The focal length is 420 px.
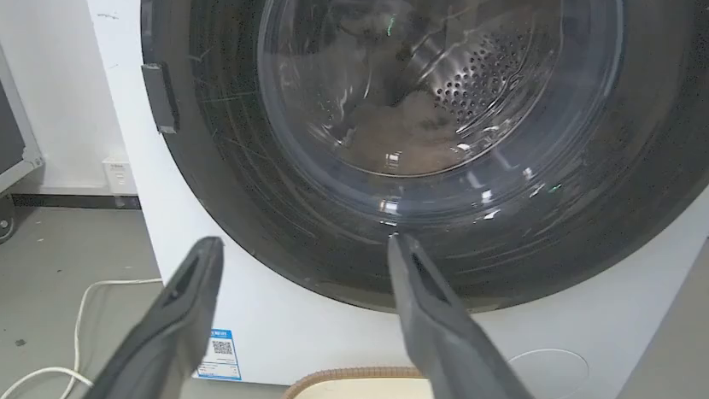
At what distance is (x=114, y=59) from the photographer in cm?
37.1

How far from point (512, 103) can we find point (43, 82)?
1062 mm

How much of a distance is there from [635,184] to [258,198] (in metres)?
0.331

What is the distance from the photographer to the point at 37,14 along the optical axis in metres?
0.868

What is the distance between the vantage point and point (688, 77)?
1.076ft

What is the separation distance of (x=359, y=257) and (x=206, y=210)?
0.540 ft

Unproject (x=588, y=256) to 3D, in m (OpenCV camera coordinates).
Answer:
(0.213, 0.053, 0.397)

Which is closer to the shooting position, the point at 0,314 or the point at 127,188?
the point at 0,314

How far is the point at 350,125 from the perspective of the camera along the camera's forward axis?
1.449 ft

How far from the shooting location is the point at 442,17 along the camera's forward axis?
390mm

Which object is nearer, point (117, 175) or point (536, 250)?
point (536, 250)

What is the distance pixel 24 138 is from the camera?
976mm

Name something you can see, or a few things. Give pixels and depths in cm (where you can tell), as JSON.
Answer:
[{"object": "clear glass window", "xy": [442, 54]}, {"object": "white wall", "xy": [39, 54], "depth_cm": 91.0}, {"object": "perforated steel drum", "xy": [494, 71], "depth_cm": 41.4}, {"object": "round cap", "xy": [547, 373], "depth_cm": 55.1}, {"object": "blue label", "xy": [218, 354]}, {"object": "white washing machine", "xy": [322, 343], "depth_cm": 54.2}]

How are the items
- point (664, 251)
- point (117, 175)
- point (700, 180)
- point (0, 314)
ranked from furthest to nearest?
point (117, 175) > point (0, 314) > point (664, 251) > point (700, 180)

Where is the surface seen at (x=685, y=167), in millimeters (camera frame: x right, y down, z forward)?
(264, -26, 352)

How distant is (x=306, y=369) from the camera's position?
569 mm

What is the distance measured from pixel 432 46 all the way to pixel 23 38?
1000 millimetres

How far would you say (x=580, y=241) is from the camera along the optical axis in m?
0.393
